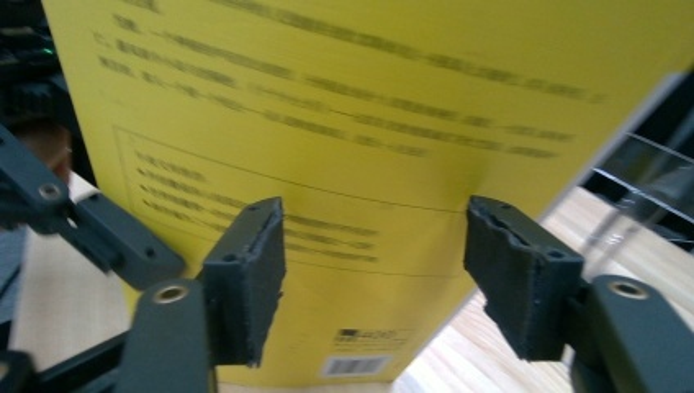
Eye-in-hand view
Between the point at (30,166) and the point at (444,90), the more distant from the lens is the point at (30,166).
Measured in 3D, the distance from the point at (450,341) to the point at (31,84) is 26.4 cm.
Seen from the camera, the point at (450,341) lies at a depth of 24.5 cm.
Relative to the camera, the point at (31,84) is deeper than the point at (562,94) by 4.1 cm.
